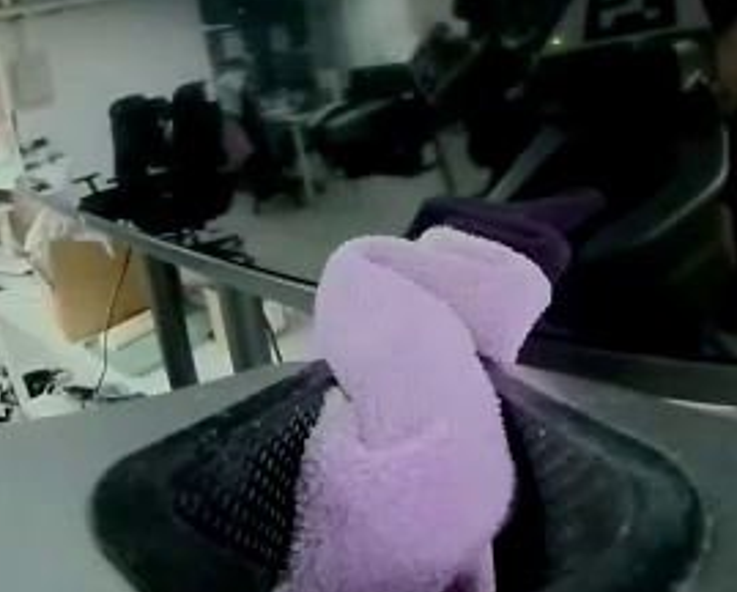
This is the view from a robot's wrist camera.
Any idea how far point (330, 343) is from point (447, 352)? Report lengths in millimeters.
30 mm.
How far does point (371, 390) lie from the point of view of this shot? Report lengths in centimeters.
10.2 cm.
